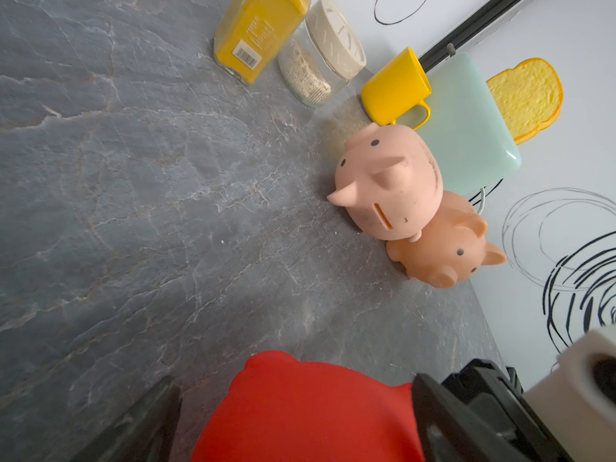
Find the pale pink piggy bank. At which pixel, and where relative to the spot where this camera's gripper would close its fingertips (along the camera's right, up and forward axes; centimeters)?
[386,180], offset (7.5, 9.3, 14.2)

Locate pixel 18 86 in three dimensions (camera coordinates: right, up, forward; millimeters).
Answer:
(-141, 66, 118)

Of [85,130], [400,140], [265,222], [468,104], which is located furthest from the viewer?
[468,104]

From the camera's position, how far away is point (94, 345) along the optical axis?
10.8cm

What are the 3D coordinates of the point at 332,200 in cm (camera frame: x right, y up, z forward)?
(2.4, 2.9, 26.7)

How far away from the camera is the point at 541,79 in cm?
43.2

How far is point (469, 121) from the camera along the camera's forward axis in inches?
17.95

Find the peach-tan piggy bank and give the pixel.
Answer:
(443,251)

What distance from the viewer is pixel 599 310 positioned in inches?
21.47

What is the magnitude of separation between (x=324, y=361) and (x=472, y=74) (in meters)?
0.488

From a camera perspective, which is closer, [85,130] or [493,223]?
[85,130]

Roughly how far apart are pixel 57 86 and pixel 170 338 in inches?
5.48

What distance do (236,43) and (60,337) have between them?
22.4cm

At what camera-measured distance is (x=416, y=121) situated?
49.1 cm

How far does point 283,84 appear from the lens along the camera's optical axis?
0.990 feet

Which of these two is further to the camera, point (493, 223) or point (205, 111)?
point (493, 223)

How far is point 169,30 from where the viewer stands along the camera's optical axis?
0.202 m

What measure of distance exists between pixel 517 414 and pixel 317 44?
0.321m

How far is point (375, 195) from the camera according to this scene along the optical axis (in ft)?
0.822
